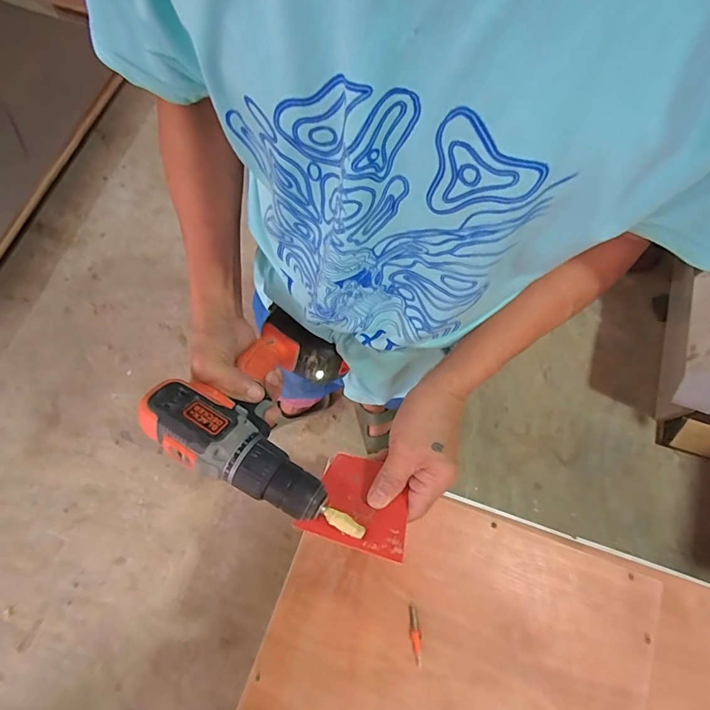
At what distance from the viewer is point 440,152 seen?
0.223 m

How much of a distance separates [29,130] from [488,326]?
5.356 feet

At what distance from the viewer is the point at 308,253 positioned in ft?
1.228

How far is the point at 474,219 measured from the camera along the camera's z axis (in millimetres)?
249

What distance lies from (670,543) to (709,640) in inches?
21.04

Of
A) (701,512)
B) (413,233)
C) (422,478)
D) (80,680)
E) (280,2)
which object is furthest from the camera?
(701,512)

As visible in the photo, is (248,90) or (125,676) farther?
(125,676)

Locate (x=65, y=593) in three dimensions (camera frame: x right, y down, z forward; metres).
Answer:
(-0.776, 0.638, 1.187)

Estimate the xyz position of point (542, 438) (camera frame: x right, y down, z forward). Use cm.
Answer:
(57.6, 25.7, 136.1)

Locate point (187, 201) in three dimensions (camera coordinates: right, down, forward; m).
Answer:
(-0.165, -0.152, 0.437)

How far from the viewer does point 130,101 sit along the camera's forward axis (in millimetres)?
1594

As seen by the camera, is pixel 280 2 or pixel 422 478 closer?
pixel 280 2

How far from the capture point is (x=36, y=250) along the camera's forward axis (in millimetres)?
1512

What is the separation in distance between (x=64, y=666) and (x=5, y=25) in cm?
178.6

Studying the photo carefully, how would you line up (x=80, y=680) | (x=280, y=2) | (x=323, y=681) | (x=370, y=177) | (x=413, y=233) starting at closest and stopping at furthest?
(x=280, y=2) → (x=370, y=177) → (x=413, y=233) → (x=323, y=681) → (x=80, y=680)

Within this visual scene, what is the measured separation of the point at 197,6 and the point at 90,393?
1400mm

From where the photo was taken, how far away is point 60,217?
1.516 m

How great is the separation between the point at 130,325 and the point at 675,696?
1616mm

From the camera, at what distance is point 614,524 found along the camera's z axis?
1.240 meters

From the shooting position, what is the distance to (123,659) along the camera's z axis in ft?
3.707

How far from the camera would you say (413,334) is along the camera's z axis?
376mm

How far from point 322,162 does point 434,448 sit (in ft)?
0.792

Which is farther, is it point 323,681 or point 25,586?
point 25,586
